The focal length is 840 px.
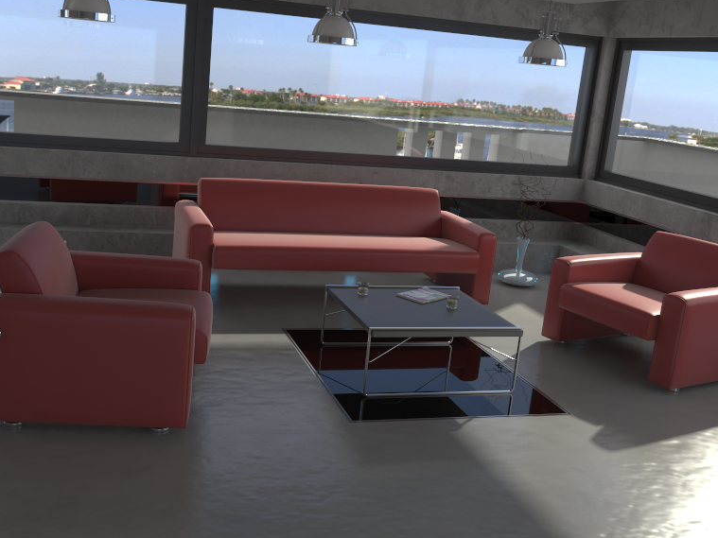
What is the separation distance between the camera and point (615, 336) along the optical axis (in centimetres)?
689

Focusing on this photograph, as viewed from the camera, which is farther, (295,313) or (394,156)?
(394,156)

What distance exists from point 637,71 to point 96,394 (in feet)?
21.9

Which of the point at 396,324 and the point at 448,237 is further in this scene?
the point at 448,237

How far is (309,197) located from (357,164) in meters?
1.17

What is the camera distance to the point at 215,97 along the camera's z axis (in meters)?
7.83

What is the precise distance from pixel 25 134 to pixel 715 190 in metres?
6.17

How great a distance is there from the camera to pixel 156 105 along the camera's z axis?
25.2 ft

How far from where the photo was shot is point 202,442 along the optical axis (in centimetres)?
424

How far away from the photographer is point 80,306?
4.06m

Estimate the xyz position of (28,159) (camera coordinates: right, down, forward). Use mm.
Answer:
(-2930, -974, 7295)

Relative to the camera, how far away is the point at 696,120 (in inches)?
309

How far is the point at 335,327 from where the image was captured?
6334 millimetres

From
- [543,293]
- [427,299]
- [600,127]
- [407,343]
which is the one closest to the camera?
[427,299]

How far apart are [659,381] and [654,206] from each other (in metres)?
2.87

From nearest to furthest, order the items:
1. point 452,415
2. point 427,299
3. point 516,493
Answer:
point 516,493 → point 452,415 → point 427,299

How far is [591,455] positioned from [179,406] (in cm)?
222

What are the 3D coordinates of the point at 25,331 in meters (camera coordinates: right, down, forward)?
(-1.63, 0.30, 4.02)

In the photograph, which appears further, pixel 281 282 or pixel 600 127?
pixel 600 127

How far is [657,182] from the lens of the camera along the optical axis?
8.34 metres

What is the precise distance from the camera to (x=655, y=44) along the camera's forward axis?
27.3 feet

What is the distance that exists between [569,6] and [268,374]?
5440 millimetres

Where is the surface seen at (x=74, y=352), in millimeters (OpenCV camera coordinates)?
(-1404, 411, 4082)
